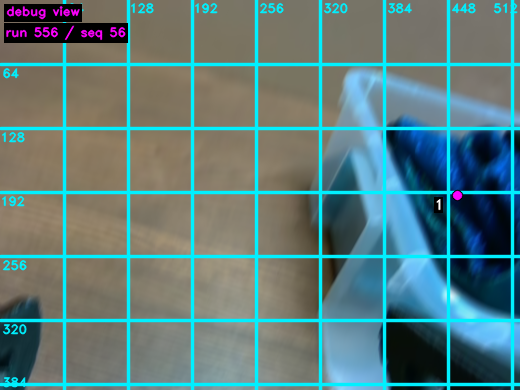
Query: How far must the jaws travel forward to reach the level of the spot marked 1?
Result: 16.5 cm
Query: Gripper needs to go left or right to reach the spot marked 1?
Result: right
